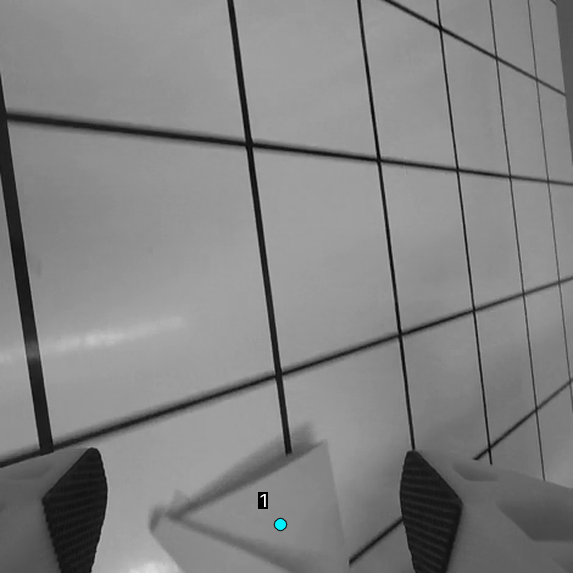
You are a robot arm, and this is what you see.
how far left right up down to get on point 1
1.2cm to the right, 9.8cm down

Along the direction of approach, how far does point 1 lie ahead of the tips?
approximately 6.5cm

